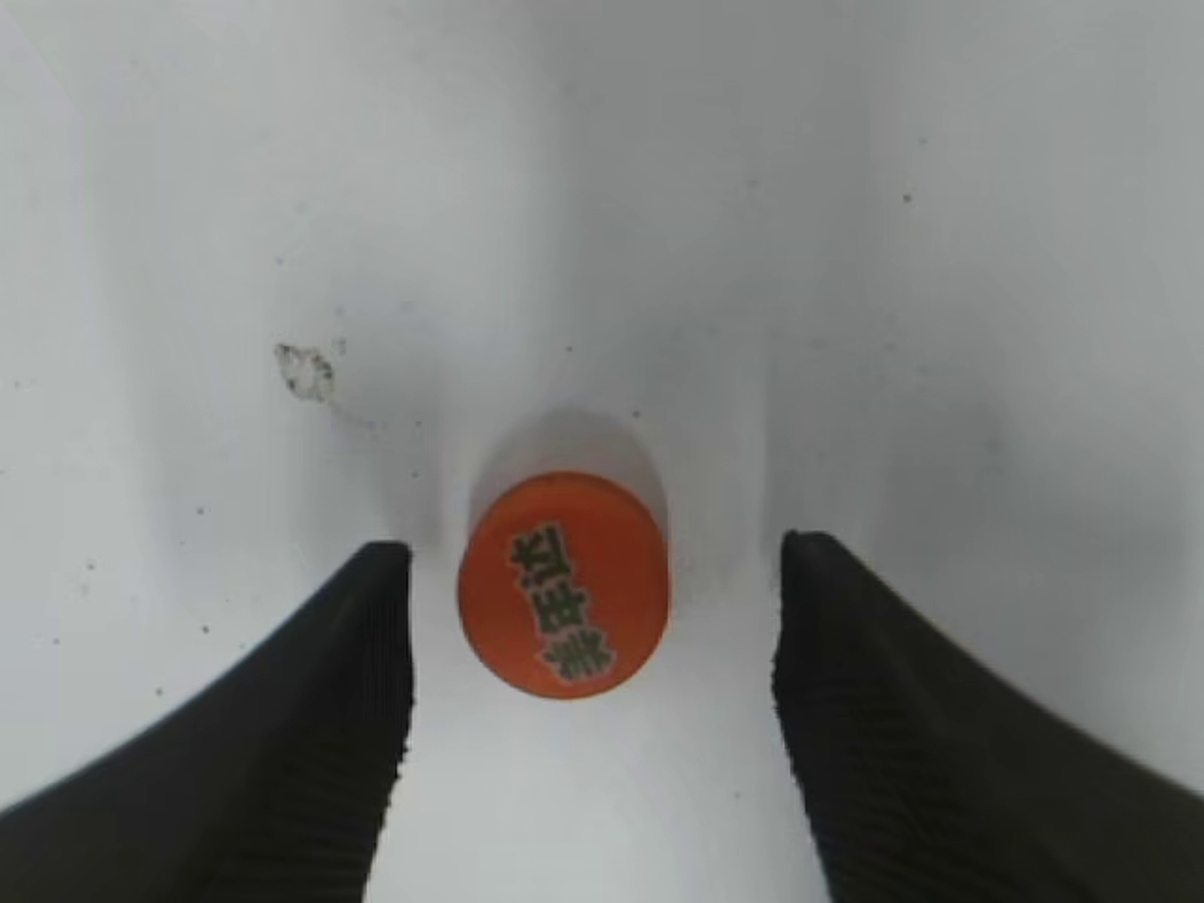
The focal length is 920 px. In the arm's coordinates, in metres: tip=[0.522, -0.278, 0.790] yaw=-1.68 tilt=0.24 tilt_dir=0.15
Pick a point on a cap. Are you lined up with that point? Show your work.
Cap: at (561, 586)
Where the gripper would land: (597, 610)
Offset right in the picture ≈ -0.004 m
Offset up in the picture ≈ 0.006 m
Picture right, in the arm's axes = (cos(yaw), sin(yaw)) = (cos(-1.68), sin(-1.68)) = (-0.109, -0.994)
Picture up, in the arm's axes = (-sin(yaw), cos(yaw)) = (0.994, -0.109)
Move = offset right × picture right + offset up × picture up = -0.004 × (-0.109, -0.994) + 0.006 × (0.994, -0.109) = (0.006, 0.003) m
New position = tip + move = (0.522, -0.278) + (0.006, 0.003) = (0.528, -0.275) m
Distance to move = √(0.006² + 0.003²) = 0.007 m
Lined up (within 0.02 m)? 0.007 < 0.02, so yes
